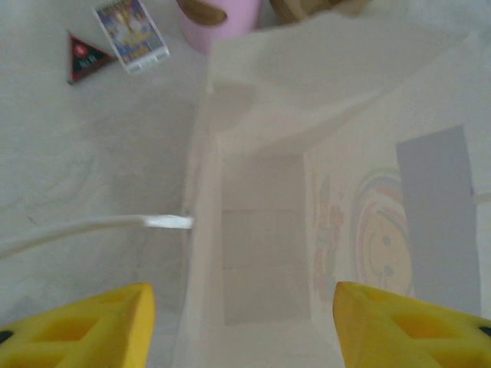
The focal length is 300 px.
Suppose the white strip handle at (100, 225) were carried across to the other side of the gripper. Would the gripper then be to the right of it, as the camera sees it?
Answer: No
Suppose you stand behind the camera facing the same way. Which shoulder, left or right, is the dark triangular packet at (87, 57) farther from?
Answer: Right
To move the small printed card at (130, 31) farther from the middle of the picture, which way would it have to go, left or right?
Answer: Left
